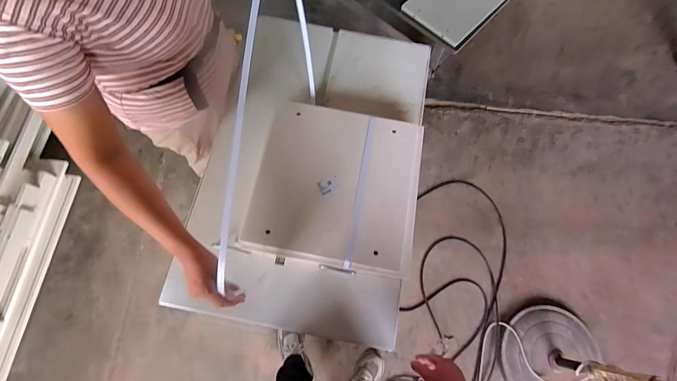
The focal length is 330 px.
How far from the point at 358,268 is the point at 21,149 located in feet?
5.188

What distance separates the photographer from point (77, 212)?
5.203 ft

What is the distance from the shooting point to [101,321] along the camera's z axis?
4.750 feet

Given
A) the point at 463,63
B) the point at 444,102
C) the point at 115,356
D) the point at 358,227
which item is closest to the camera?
the point at 358,227

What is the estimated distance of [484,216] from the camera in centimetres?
165.7

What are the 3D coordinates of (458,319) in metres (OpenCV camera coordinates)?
(0.538, 0.582, 1.505)

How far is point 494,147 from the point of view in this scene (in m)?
1.837

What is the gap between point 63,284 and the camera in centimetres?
151.4

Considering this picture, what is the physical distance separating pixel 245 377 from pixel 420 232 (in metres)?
1.001

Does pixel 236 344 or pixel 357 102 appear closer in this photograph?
pixel 357 102

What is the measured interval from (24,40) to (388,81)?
81.6cm

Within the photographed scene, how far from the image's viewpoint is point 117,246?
61.26 inches

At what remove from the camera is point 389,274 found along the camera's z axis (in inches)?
30.25

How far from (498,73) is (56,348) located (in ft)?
8.575

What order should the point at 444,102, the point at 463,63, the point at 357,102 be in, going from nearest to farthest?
the point at 357,102
the point at 444,102
the point at 463,63

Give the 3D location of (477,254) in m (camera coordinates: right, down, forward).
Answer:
(0.663, 0.307, 1.597)

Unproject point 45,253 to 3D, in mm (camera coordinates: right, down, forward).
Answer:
(-1236, 267, 1411)

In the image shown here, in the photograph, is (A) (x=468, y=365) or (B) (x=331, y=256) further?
(A) (x=468, y=365)

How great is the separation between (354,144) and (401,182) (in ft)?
0.509

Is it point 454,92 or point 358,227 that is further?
point 454,92

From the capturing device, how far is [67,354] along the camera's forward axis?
1.417 m

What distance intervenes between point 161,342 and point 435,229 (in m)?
1.349

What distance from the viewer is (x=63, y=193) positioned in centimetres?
148.1
